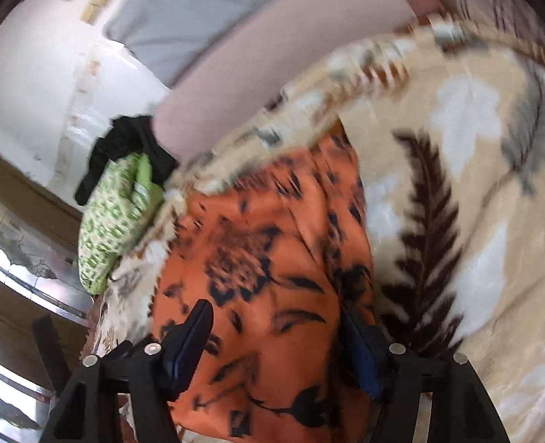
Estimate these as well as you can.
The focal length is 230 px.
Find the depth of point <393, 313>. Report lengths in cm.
Approximately 12.2 cm.
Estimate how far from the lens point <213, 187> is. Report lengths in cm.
About 37.7 cm.
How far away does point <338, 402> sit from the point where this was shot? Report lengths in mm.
Point <338, 402> sits about 84 mm away.
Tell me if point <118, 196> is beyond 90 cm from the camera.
Nope
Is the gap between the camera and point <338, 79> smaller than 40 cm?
Yep
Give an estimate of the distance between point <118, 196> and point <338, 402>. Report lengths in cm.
approx 57.7 cm
